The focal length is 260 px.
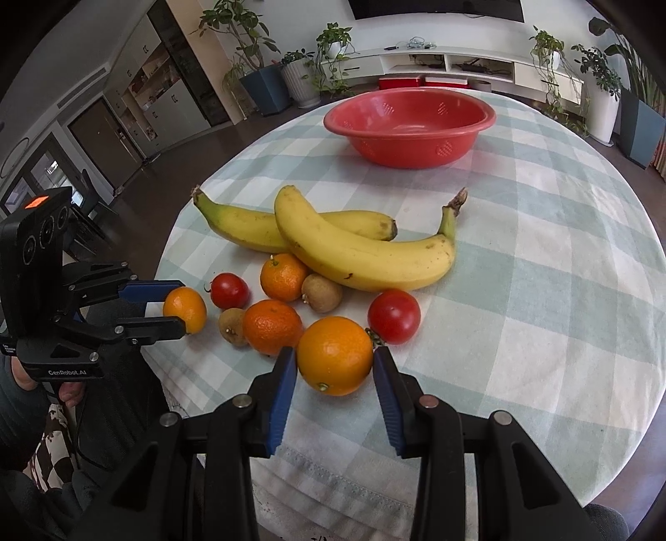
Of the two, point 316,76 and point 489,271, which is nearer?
point 489,271

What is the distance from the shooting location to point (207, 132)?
277.6cm

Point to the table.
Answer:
(562, 258)

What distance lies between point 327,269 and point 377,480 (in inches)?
5.00

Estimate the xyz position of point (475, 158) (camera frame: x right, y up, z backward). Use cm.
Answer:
(16.2, 14.8, -22.9)

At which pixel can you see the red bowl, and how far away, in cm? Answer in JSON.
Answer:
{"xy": [410, 125], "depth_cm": 29.1}

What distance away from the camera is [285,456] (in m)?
0.127

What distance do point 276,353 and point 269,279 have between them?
0.176 ft

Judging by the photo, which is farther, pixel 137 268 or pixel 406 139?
pixel 137 268

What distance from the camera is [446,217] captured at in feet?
0.573

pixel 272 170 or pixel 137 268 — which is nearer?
pixel 272 170

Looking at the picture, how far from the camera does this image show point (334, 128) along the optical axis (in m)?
0.218

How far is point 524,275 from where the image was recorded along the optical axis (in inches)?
5.80

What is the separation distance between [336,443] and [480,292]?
0.439 feet

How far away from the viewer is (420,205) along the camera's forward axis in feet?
0.691

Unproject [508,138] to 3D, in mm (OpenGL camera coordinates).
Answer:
(235, 203, -238)

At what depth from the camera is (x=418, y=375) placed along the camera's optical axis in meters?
0.138

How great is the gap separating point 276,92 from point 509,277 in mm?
2662

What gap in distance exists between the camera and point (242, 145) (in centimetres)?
188.2
